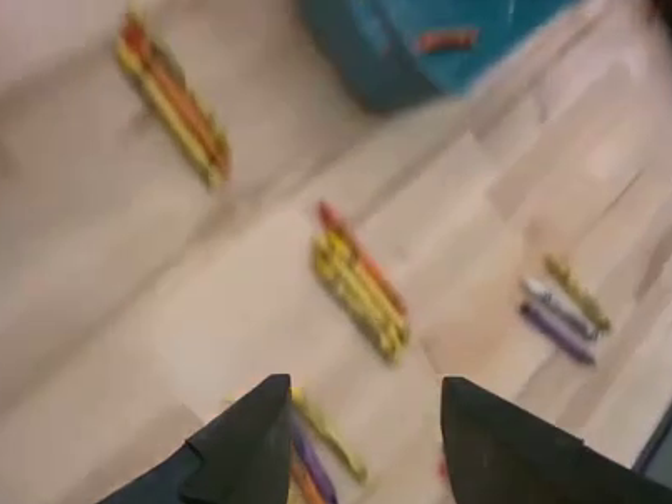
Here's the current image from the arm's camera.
(1) left/right distance from the fingertips to the purple crayon at pixel (536,316)
Solution: 158 mm right
(2) Question for the scene: gripper goes 200 mm ahead in its facing direction — is the purple crayon at pixel (536,316) still beyond it?
Solution: Yes
